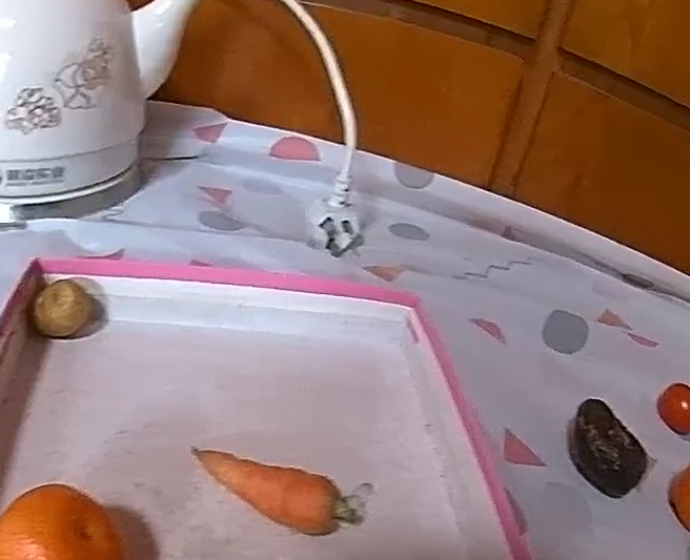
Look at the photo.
Give me the depth of the dark avocado-like fruit near (607, 447). Measure in centimetres. Digits only. 28.1
The cherry tomato near (677, 408) or the carrot near (270, 492): which one is farther away from the camera? cherry tomato
Where along the depth axis is the white electric kettle near (39, 84), counting from the camera in centimetres? Digits only. 33.9
How long would a straight line from the small brown fruit near (62, 308) to pixel (177, 506) be in centimetres? Digits only. 11.1
